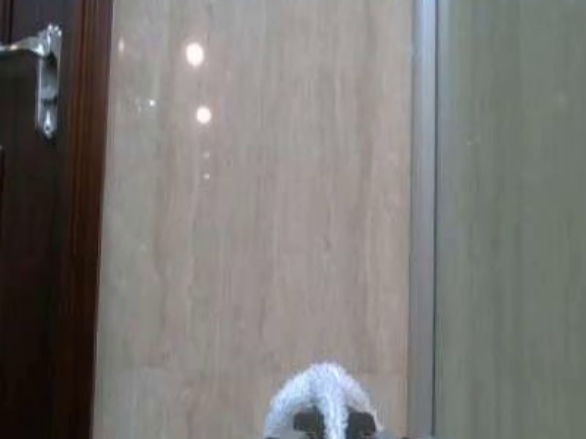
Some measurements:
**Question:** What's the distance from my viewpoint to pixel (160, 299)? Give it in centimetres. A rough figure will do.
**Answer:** 75 centimetres.

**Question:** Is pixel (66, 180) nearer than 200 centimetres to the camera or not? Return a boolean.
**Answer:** True

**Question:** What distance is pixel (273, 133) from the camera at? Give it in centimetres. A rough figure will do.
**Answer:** 81 centimetres.

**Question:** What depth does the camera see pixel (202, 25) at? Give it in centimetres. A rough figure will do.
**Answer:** 81 centimetres.

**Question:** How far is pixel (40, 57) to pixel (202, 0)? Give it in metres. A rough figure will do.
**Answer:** 0.29 metres.

